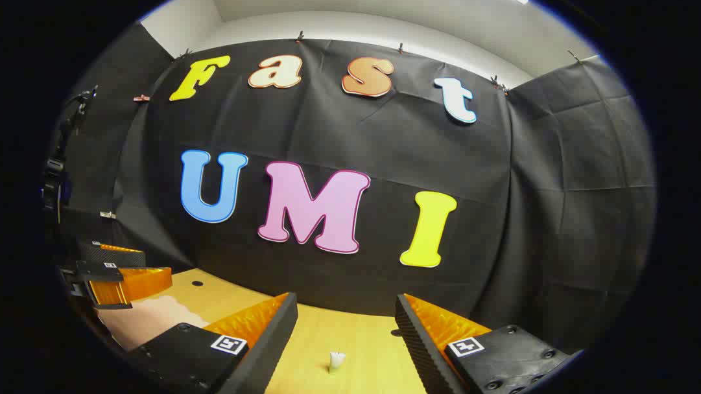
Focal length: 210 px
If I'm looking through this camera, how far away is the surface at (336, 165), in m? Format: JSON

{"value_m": 0.672}

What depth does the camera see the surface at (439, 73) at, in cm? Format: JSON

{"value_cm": 72.3}

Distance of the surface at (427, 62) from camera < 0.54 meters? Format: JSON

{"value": false}

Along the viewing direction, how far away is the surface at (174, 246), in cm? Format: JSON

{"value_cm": 68.5}

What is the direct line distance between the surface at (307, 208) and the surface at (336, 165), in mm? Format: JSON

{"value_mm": 187}

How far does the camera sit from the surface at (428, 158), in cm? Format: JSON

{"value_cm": 68.7}

